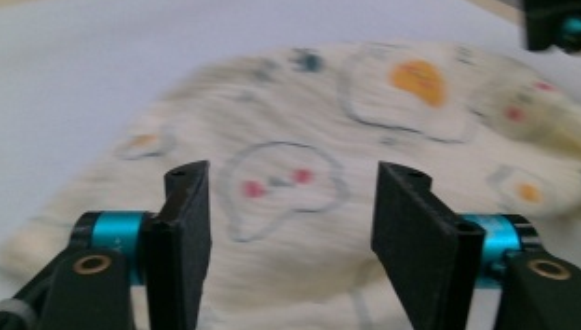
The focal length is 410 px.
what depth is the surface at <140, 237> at Around 72 millimetres
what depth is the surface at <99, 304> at Around 56 millimetres
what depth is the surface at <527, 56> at Around 370 millimetres
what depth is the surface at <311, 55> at Around 215 millimetres
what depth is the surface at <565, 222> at Around 232 millimetres
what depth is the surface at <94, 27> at Around 267 millimetres
